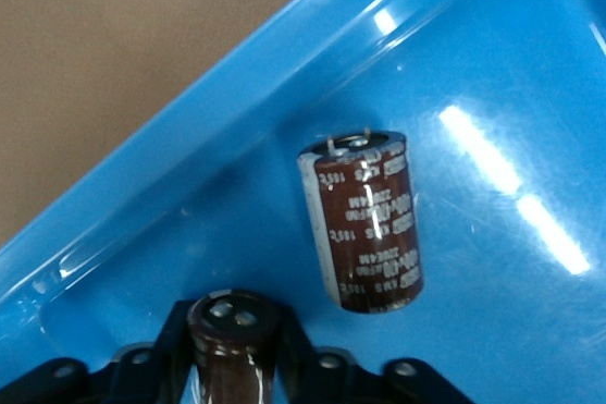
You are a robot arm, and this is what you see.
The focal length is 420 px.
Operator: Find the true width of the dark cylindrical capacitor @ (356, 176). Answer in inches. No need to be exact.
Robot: I'd estimate 1 in.
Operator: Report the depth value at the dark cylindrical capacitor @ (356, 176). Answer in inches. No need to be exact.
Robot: 4 in, roughly.
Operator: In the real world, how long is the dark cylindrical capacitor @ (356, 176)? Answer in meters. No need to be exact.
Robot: Best guess, 0.05 m.
